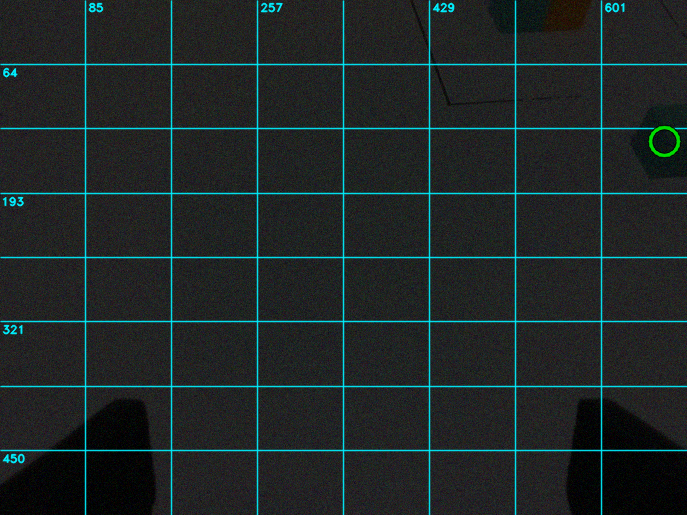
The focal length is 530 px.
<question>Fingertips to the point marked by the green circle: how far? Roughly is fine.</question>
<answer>approx. 45cm</answer>
